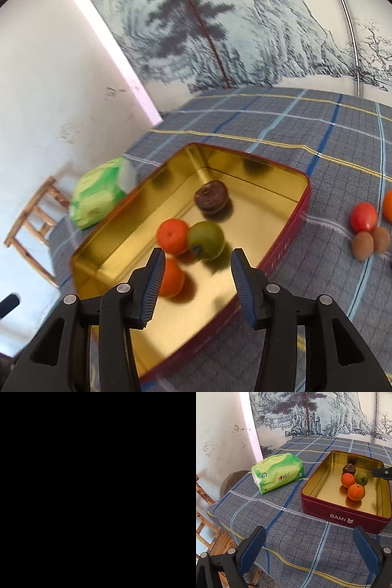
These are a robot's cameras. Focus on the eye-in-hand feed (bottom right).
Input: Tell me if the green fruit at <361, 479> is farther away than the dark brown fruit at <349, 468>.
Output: No
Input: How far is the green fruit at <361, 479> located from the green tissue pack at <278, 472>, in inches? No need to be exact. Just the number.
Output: 8
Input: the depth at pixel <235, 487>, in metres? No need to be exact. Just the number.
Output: 0.35
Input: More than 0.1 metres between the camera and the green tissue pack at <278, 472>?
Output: Yes
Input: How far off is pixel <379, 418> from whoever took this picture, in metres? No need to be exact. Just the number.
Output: 0.50
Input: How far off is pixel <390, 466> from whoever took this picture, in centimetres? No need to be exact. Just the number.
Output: 33
